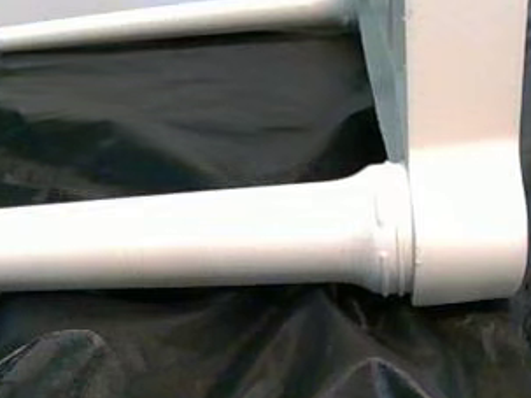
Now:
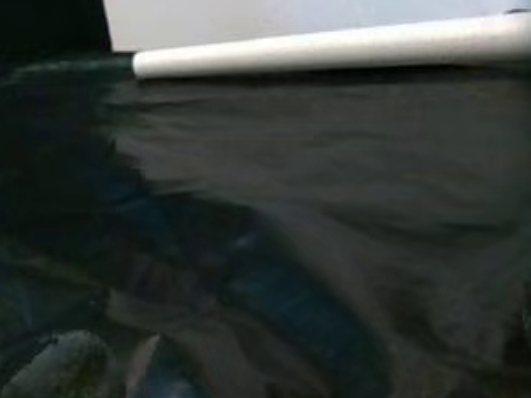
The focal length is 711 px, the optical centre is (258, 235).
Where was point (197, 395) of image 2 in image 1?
hidden
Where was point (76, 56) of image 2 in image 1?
out of view
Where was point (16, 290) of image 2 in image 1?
out of view
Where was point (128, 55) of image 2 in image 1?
out of view
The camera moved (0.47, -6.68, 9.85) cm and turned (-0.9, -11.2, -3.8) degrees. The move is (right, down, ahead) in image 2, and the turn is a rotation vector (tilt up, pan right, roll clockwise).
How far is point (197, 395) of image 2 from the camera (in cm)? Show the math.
Match in image 1: hidden, so can't triangulate
Estimated depth ≈ 23.6 cm
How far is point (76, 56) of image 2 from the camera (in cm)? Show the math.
Match in image 1: out of view, so can't triangulate
Estimated depth ≈ 76.8 cm
